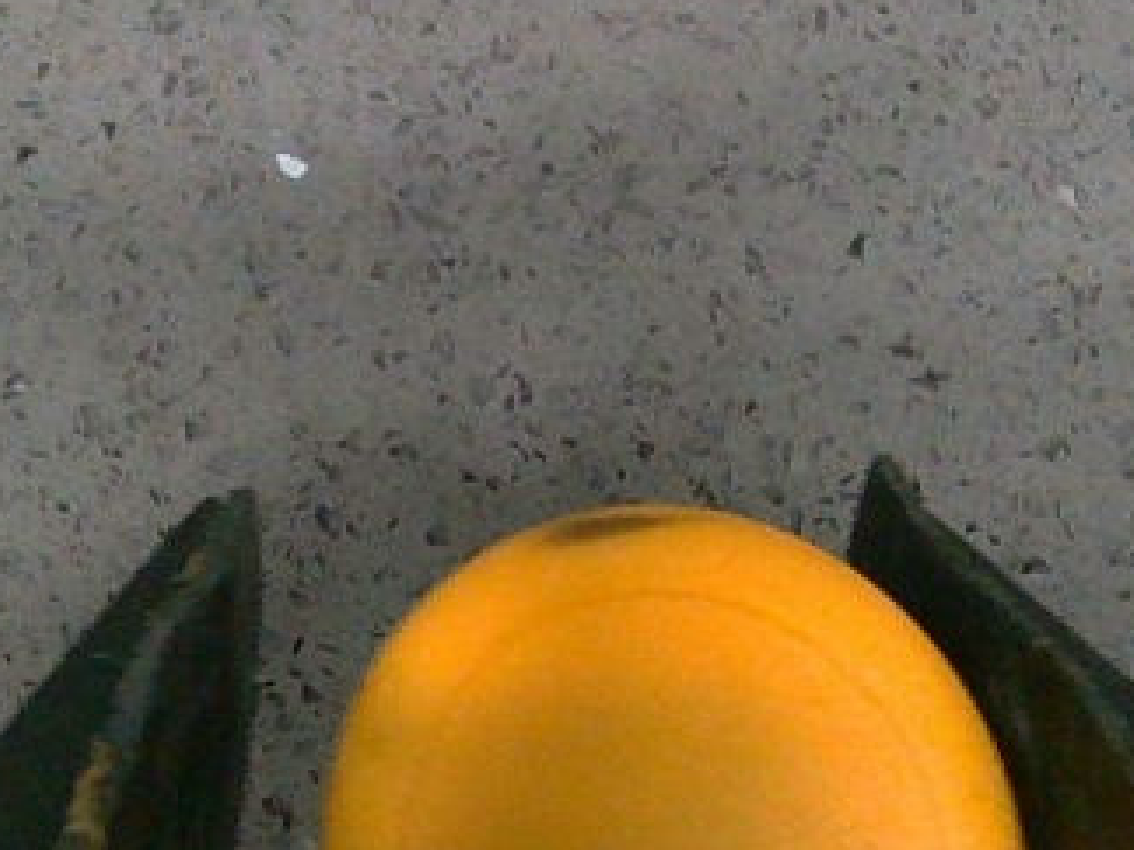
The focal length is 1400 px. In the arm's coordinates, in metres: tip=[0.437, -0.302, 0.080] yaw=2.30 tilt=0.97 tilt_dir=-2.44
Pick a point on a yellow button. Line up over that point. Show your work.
Yellow button: at (680, 788)
Where the gripper would land: (523, 524)
Offset right in the image ~ 0.005 m
Offset up in the image ~ -0.019 m
Image right, in the arm's axes = (cos(yaw), sin(yaw)) = (cos(2.30), sin(2.30)) = (-0.666, 0.746)
Image up, in the arm's axes = (-sin(yaw), cos(yaw)) = (-0.746, -0.666)
Move = offset right * image right + offset up * image up = 0.005 * (-0.666, 0.746) + (-0.019) * (-0.746, -0.666) = (0.011, 0.016) m
Goal = tip + move = (0.437, -0.302) + (0.011, 0.016) = (0.448, -0.286) m
Length of the move = sqrt(0.011**2 + 0.016**2) = 0.019 m
Lined up already (within 0.02 m)? 0.019 < 0.02, so yes
